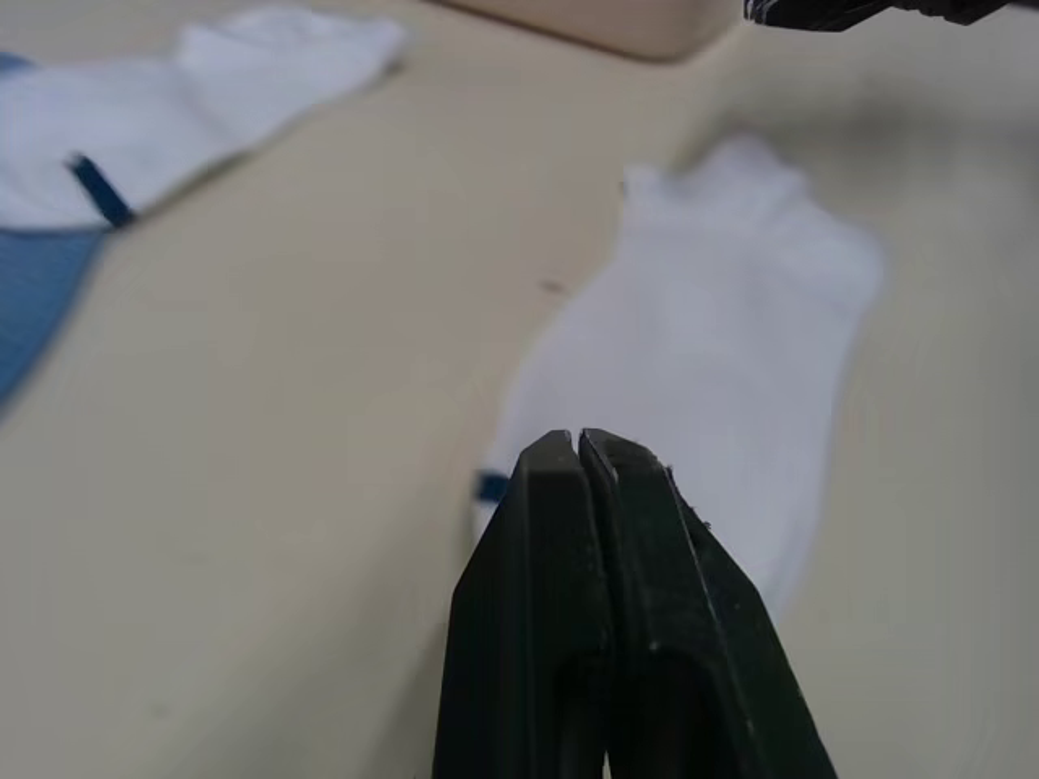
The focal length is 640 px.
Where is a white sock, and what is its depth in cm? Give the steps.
Position in the image: (702, 349)
Edge pixels: (588, 287), (832, 409)
Size in pixels = √((832 − 588)² + (409 − 287)²) = 273 px
Real size ≈ 7.6 cm
Depth = focal length × real size ÷ size in pixels = 640 × 7.6 ÷ 273 = 17.8 cm
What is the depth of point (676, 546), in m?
0.067
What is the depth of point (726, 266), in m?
0.206
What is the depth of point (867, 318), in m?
0.197
